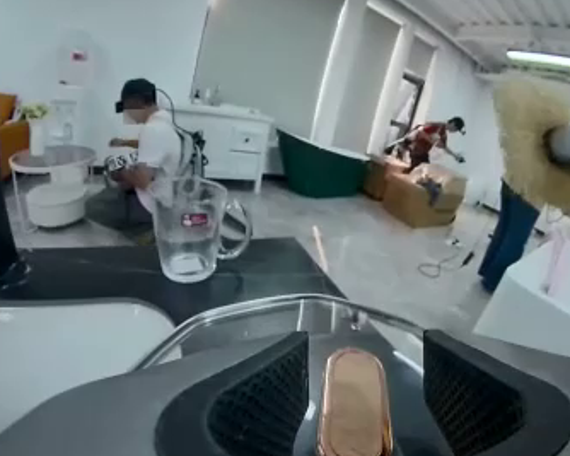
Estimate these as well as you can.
**Question:** Pixel (x=302, y=195) is how far from pixel (x=321, y=180)? In metres, please. Roughly is fine. Reply in plain English.
**Answer:** They're about 0.3 metres apart.

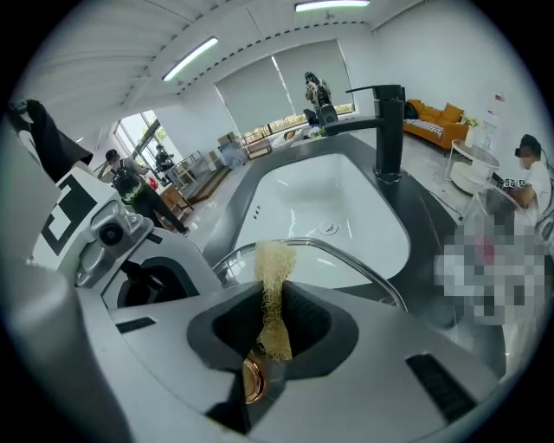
**Question:** The straw-coloured scrubber at (x=273, y=277) is how far from pixel (x=241, y=161)? In metres, please. Roughly is fine. Reply in plain English.
**Answer:** They're about 4.1 metres apart.

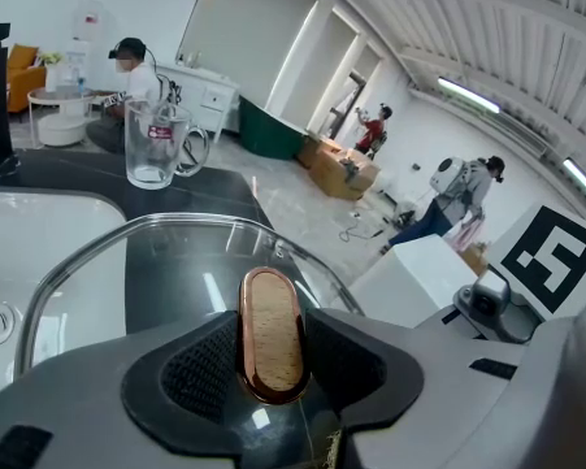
**Question:** Pixel (x=346, y=124) is how far from the knob at (x=274, y=320)? In metres, please. Roughly is fine. Reply in plain English.
**Answer:** They're about 4.4 metres apart.

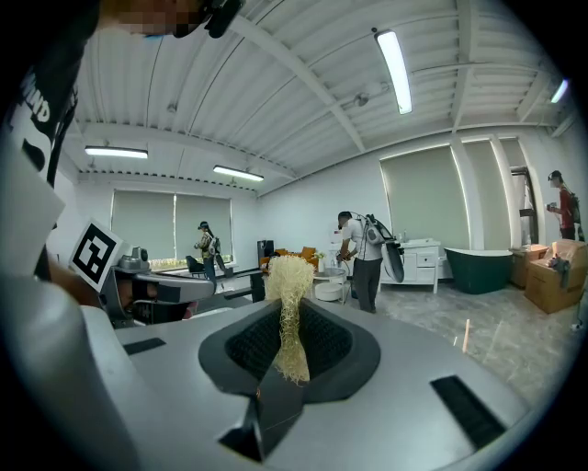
**Question:** Pixel (x=375, y=199) is how far from the scrubber at (x=289, y=275)? In metres, please. Roughly is fine. Reply in plain English.
**Answer:** They're about 3.0 metres apart.

